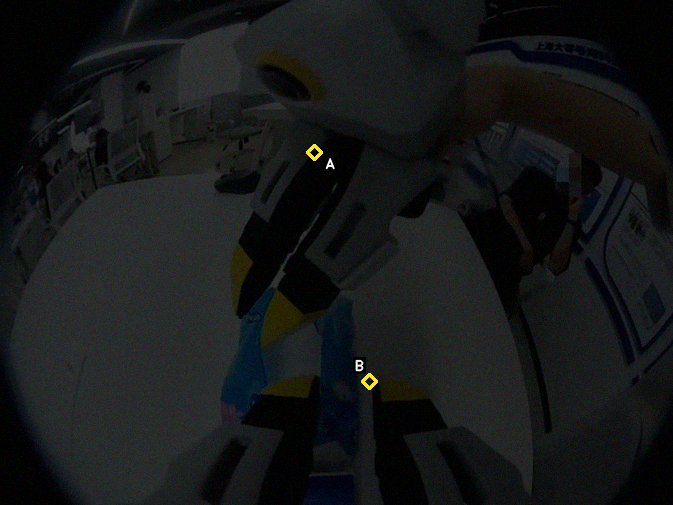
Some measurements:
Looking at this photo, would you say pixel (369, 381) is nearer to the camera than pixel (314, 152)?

nope

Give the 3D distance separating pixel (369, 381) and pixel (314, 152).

7.3 inches

